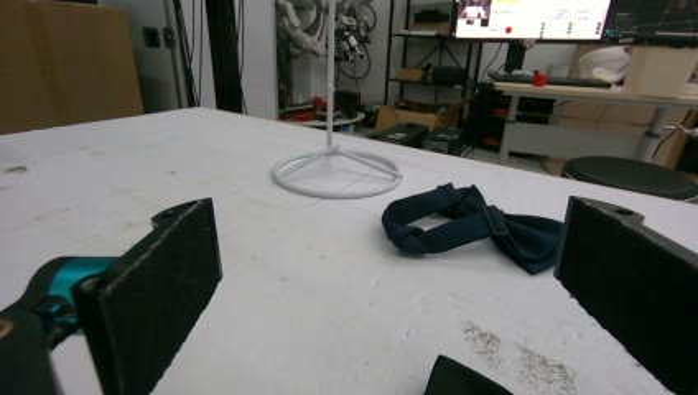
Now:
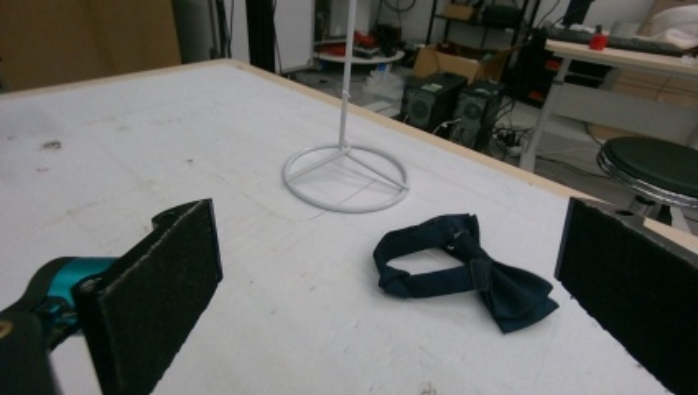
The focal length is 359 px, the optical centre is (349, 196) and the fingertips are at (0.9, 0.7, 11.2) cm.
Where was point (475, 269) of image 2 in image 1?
[490, 215]
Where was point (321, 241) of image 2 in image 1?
[323, 220]
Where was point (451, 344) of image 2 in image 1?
[482, 288]
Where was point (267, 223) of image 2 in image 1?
[262, 211]
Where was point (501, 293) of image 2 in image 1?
[519, 239]
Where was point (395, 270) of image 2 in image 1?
[408, 228]
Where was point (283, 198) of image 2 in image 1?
[276, 192]
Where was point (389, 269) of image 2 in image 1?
[400, 227]
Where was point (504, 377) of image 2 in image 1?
[546, 309]
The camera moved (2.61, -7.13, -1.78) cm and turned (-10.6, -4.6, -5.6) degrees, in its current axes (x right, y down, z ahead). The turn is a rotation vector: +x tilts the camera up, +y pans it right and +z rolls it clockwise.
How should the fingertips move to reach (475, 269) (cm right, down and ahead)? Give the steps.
In image 1: (490, 215)
Lens distortion: small
Corrected for the turn = (490, 215) rotated by (10.6, 4.6, 5.6) degrees = (526, 164)
Parallax in y = 164 - 269 = -105 px
Pixels from centre = 164 - 196 = -32 px
Depth = (focal length × move down - pixels from centre × move ahead) / parallax = (359 × (-7.13) - (-32) × (-1.78)) / (-105) = (-2559.67 - 56.96) / (-105) = -2616.63 / (-105) = 24.9 cm
Right of the camera = (x - centre x) × depth / focal length = (475 - 349) × 24.9 / 359 = 8.7 cm
Down from the camera = (y - centre y) × depth / focal length = (269 - 196) × 24.9 / 359 = 5.1 cm
From the fingertips = (right, down, depth) - fingertips = (8.7, 5.1, 24.9) - (0.9, 0.7, 11.2) = (7.8, 4.4, 13.7) cm
Is that point where the fingertips would close? no
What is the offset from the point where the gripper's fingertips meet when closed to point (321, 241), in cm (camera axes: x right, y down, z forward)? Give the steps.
In image 1: (323, 220)
Lens distortion: small
Corrected for the turn = (323, 220) rotated by (10.6, 4.6, 5.6) degrees = (353, 152)
Parallax in y = 152 - 241 = -89 px
Pixels from centre = 152 - 196 = -44 px
Depth = (focal length × move down - pixels from centre × move ahead) / parallax = (359 × (-7.13) - (-44) × (-1.78)) / (-89) = (-2559.67 - 78.32) / (-89) = -2637.99 / (-89) = 29.6 cm
Right of the camera = (x - centre x) × depth / focal length = (321 - 349) × 29.6 / 359 = -2.3 cm
Down from the camera = (y - centre y) × depth / focal length = (241 - 196) × 29.6 / 359 = 3.7 cm
From the fingertips = (right, down, depth) - fingertips = (-2.3, 3.7, 29.6) - (0.9, 0.7, 11.2) = (-3.2, 3.0, 18.4) cm
Is that point where the fingertips would close? no
